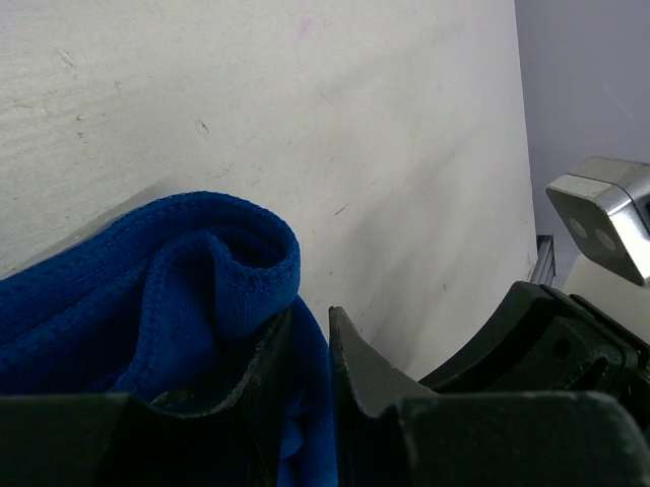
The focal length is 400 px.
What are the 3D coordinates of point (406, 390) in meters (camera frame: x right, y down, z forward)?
(0.014, 0.027, 0.074)

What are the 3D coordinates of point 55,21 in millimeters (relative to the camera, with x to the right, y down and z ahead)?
(-70, -57, 99)

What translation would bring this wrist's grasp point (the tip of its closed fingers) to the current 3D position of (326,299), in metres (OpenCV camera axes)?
(0.006, 0.001, 0.041)

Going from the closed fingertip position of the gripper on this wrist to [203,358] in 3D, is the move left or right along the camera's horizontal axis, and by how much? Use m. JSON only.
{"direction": "left", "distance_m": 0.029}

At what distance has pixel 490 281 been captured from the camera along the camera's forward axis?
0.39 meters

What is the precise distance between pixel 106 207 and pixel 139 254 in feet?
0.05

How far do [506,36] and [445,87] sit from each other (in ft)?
0.62

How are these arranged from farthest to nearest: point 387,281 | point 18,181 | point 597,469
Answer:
point 387,281, point 18,181, point 597,469

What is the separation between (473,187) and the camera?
348 millimetres

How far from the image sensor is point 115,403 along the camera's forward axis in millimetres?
38

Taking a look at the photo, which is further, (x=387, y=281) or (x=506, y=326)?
(x=387, y=281)

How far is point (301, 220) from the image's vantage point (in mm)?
174

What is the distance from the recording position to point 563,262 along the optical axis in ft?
2.08

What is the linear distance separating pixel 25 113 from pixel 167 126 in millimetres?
37

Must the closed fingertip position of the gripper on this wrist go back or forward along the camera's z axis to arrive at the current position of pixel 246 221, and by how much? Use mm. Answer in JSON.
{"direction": "back", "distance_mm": 24}

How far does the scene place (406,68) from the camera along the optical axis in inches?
9.65

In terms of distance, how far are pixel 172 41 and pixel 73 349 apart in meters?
0.10

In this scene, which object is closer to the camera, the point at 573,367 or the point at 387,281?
the point at 573,367

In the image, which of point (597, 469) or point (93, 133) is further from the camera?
point (93, 133)

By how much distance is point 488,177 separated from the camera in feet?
1.24

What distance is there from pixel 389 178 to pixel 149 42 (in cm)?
14.6

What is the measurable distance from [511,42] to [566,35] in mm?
95

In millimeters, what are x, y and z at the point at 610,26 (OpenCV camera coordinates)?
(316, -249, 443)

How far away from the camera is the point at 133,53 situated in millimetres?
115

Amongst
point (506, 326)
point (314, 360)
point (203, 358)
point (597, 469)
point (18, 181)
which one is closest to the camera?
point (597, 469)

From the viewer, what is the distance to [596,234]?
5.84 inches

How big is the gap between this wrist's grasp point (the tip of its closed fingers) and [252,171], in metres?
0.06
